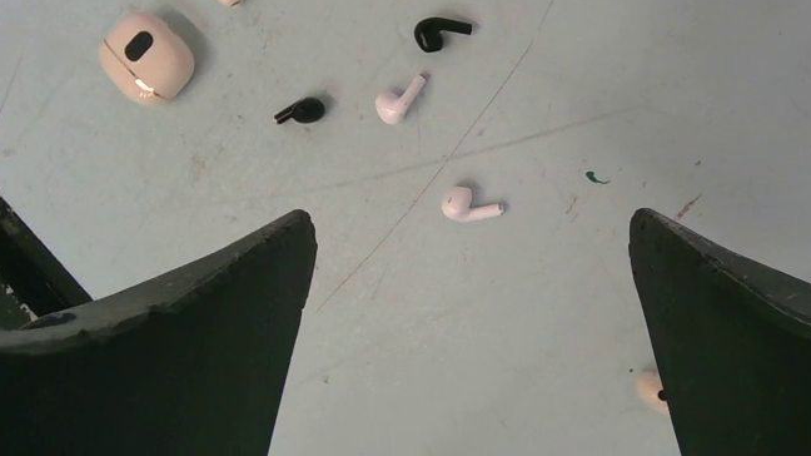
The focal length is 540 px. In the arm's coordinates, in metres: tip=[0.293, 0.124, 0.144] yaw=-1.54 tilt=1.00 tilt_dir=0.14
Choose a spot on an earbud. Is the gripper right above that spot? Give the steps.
Earbud: pixel (457, 208)
Going straight down, the gripper lands at: (516, 217)
Error right in the image ~ -0.029 m
Error up in the image ~ 0.004 m
Image right, in the arm's axes = (cos(yaw), sin(yaw)) = (cos(-1.54), sin(-1.54)) = (0.031, -1.000)
Image up, in the arm's axes = (-sin(yaw), cos(yaw)) = (1.000, 0.031)
Move = error right * image right + error up * image up = -0.029 * (0.031, -1.000) + 0.004 * (1.000, 0.031) = (0.003, 0.029) m
New position = tip + move = (0.293, 0.124) + (0.003, 0.029) = (0.296, 0.153) m
Distance to move = sqrt(0.003**2 + 0.029**2) = 0.029 m
Lined up (within 0.02 m)? 0.029 >= 0.02, so no
